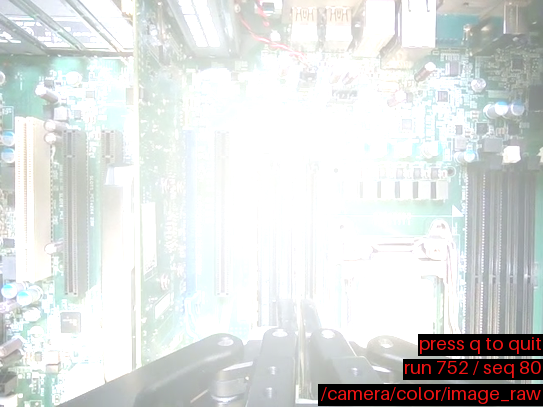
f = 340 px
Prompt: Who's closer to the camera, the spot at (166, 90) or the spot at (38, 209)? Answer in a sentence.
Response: When the spot at (166, 90) and the spot at (38, 209) are compared by distance to the camera, the closer is the spot at (166, 90).

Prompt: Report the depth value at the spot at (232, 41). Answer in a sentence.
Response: The image puts the spot at (232, 41) at a depth of 17.0 cm.

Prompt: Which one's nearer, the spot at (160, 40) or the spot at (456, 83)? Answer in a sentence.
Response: Of the spot at (160, 40) and the spot at (456, 83), nearest the camera position is the spot at (160, 40).

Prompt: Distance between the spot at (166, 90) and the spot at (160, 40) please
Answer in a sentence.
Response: In the real scene, the spot at (166, 90) and the spot at (160, 40) are separated by 2.0 cm, point to point.

